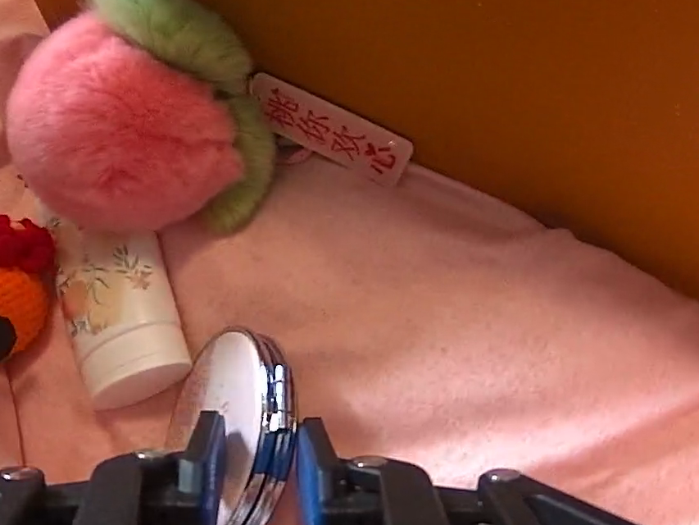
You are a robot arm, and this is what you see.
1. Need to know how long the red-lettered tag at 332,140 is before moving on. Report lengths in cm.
5.6 cm
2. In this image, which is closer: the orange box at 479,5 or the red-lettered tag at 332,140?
the orange box
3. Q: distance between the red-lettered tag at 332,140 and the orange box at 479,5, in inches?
3.2 in
